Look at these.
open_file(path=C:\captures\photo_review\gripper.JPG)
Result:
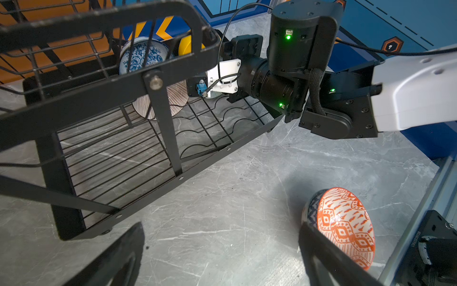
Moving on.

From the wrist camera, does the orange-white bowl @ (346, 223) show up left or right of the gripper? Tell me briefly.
right
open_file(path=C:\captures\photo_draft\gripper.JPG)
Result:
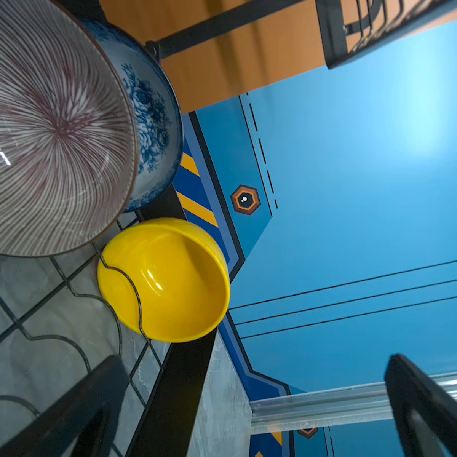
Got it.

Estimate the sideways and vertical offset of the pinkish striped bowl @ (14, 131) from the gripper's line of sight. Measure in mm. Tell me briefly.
Just 141 mm to the left and 64 mm up.
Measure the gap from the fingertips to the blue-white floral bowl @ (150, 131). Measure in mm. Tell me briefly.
approx 196 mm
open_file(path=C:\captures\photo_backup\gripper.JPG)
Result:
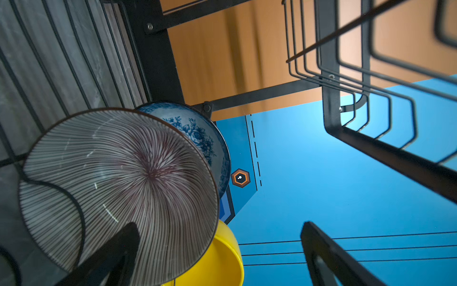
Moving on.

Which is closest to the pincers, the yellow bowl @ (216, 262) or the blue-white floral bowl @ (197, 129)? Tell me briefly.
Go with the blue-white floral bowl.
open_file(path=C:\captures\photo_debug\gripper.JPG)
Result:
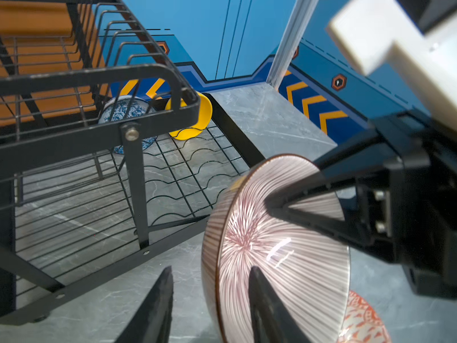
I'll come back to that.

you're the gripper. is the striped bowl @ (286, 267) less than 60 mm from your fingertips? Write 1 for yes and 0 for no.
0
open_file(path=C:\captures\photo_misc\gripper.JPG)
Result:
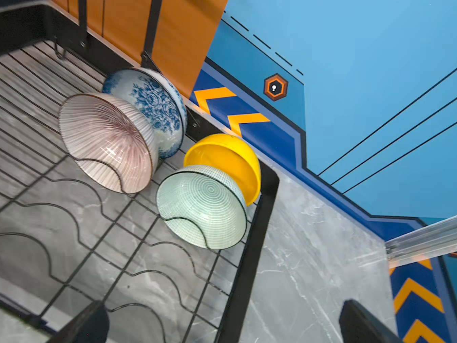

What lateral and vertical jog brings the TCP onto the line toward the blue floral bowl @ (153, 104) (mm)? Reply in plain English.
105 mm to the left and 31 mm up in the gripper frame.
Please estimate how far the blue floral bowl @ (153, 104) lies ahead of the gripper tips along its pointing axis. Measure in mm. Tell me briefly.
287 mm ahead.
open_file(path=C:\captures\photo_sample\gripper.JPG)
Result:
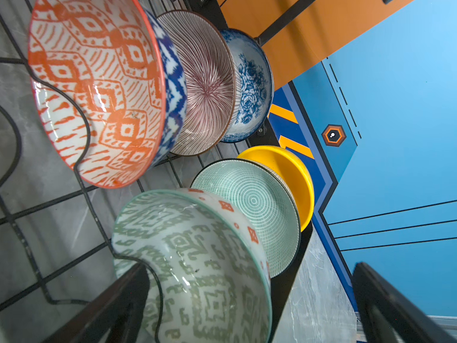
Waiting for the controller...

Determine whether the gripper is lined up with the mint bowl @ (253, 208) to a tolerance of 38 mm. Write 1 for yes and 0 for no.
0
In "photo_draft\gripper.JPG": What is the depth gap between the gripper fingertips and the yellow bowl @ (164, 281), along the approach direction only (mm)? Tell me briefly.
Roughly 138 mm ahead of the tips.
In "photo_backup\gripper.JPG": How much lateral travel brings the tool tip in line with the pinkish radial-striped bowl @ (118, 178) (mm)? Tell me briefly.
About 86 mm to the left, I think.
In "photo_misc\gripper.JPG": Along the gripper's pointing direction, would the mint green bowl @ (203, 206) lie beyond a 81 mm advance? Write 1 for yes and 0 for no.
1
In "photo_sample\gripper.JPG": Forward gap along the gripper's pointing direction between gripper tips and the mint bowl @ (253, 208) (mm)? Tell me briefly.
The mint bowl @ (253, 208) is 140 mm ahead.
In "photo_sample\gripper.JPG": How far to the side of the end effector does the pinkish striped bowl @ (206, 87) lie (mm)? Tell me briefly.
Best guess: 52 mm to the left.
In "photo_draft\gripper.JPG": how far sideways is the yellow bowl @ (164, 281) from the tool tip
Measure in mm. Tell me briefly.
About 91 mm to the left, I think.
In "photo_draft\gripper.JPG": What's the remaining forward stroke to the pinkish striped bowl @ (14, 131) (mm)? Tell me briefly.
95 mm along the approach axis.
